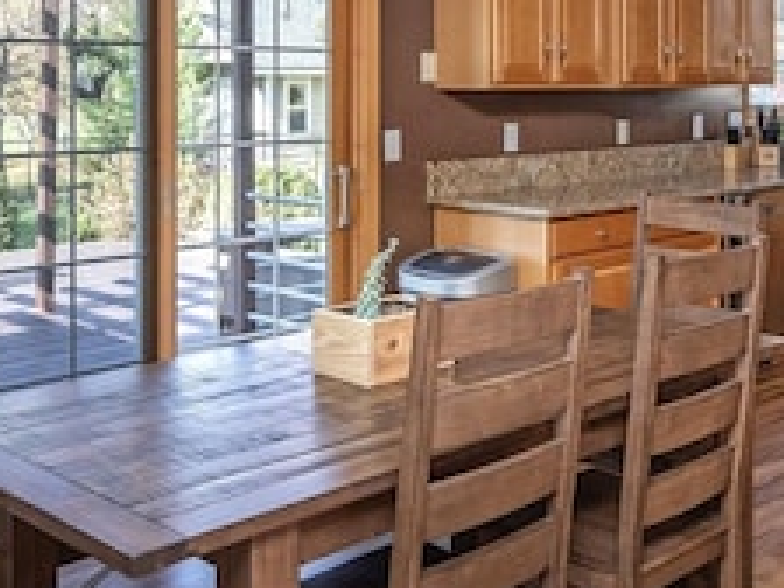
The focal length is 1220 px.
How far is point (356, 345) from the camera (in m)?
2.58
